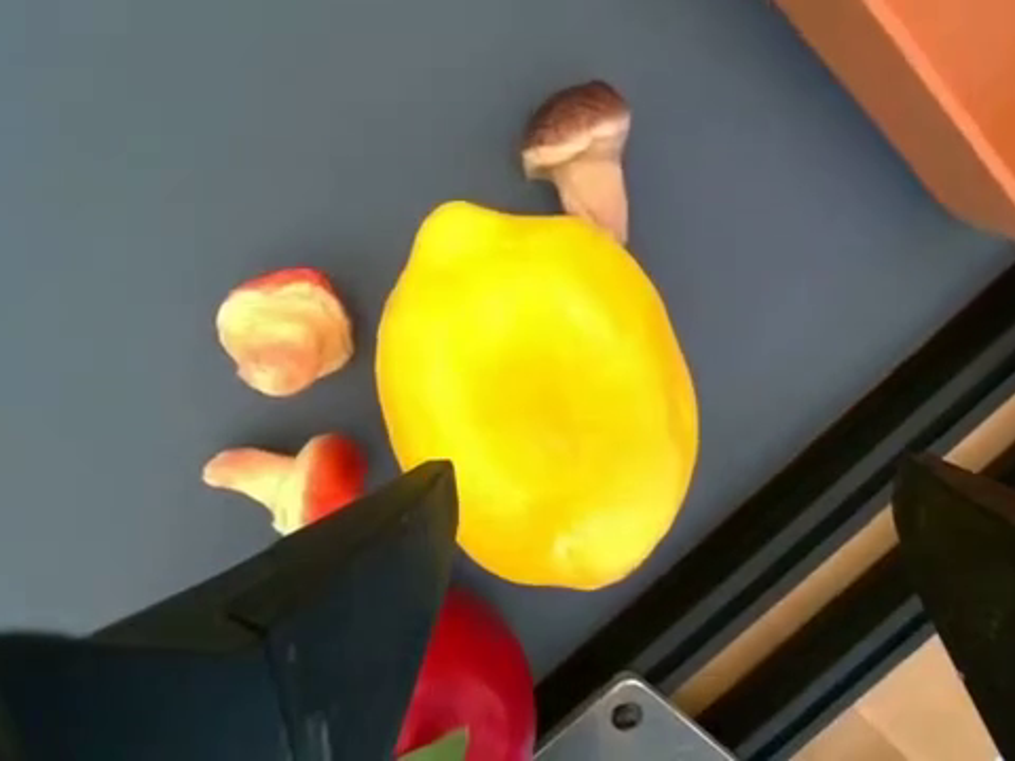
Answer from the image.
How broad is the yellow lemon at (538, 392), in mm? Roughly 66 mm.
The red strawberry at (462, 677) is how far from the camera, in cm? Roughly 15.1 cm.
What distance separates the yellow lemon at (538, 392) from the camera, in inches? Roughly 5.1 in.
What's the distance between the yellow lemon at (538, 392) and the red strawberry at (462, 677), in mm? Roughly 70 mm.
